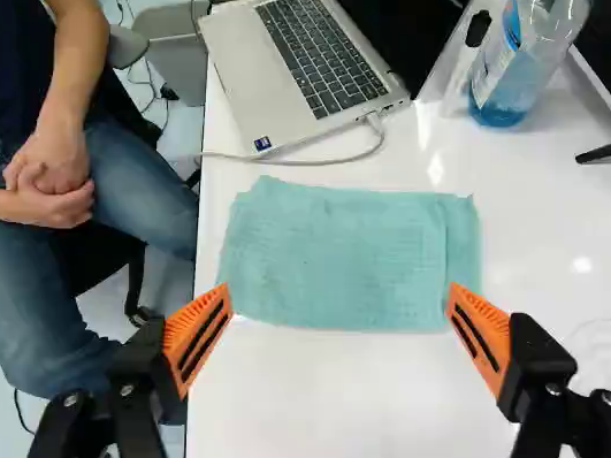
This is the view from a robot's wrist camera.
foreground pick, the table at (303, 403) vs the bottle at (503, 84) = the table
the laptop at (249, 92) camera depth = 37.5 centimetres
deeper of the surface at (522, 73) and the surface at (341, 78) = the surface at (341, 78)
